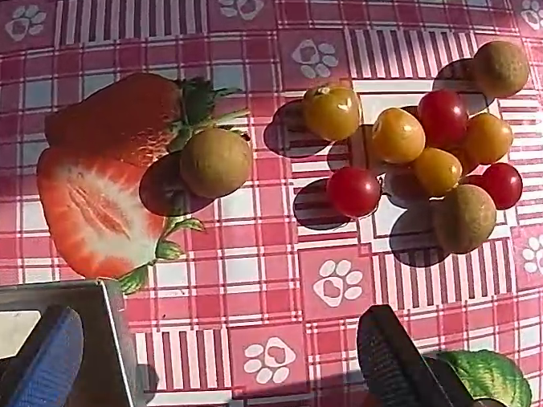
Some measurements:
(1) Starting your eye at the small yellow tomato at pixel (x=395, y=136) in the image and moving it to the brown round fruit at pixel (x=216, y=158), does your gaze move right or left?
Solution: Left
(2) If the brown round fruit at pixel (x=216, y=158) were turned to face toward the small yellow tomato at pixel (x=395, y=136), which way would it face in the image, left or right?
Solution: Right
